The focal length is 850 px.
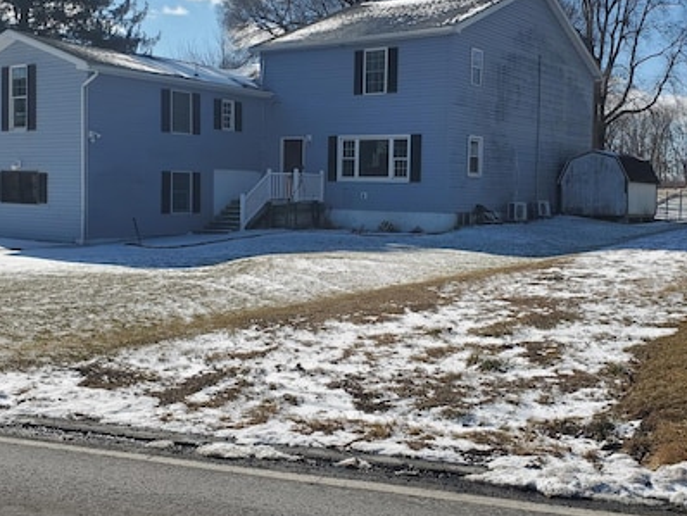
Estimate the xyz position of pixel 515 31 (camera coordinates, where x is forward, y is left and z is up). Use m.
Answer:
(29.20, -5.92, 7.80)

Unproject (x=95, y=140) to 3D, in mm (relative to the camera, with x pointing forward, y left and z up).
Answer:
(24275, 7049, 3342)

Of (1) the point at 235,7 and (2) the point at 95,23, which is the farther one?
(1) the point at 235,7

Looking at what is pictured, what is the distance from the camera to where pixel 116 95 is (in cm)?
2478

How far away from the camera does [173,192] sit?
26621 millimetres

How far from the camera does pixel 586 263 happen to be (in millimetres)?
16254

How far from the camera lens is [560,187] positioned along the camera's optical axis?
105 feet

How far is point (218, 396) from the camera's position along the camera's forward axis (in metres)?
7.84

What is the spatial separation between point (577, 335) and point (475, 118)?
18.5m

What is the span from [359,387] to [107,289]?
24.8ft

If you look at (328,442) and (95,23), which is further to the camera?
(95,23)

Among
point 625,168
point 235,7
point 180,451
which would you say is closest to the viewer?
point 180,451

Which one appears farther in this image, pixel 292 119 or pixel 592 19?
pixel 592 19

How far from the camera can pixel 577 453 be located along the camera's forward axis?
20.0 ft

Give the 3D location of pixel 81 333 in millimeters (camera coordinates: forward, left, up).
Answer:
(10839, 3311, -961)

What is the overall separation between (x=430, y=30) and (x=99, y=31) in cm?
2751

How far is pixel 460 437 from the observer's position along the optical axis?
21.4 feet

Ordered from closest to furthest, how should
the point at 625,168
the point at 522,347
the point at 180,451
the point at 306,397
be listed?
the point at 180,451 → the point at 306,397 → the point at 522,347 → the point at 625,168

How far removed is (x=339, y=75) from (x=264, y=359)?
2033 centimetres

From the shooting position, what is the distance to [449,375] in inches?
326

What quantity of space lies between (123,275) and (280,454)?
35.5 feet

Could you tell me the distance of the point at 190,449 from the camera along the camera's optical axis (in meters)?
6.34

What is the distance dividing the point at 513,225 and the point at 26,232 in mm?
15027
